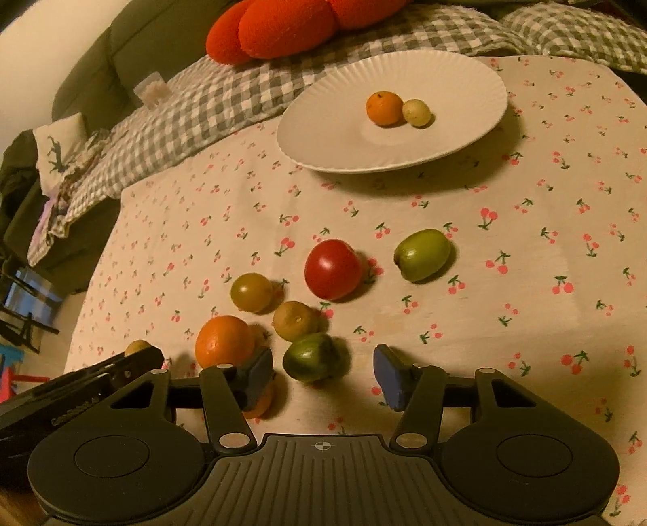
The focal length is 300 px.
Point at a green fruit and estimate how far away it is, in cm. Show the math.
Position in the image: (421, 254)
Edges: (411, 234), (434, 273)
Span in the image = √((434 − 411)² + (273 − 234)²) = 45 px
Real span ≈ 2.6 cm
Distance = focal length × real span ÷ span in the image = 300 × 2.6 ÷ 45 = 17.3 cm
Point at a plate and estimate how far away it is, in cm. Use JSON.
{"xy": [326, 132], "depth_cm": 26.7}
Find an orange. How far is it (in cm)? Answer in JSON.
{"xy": [383, 104], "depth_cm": 23.9}
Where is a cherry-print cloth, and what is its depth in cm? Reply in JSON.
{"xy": [540, 208], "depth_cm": 16.4}
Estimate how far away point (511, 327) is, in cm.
14.3
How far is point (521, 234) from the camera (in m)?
0.164
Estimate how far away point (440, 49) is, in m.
0.260
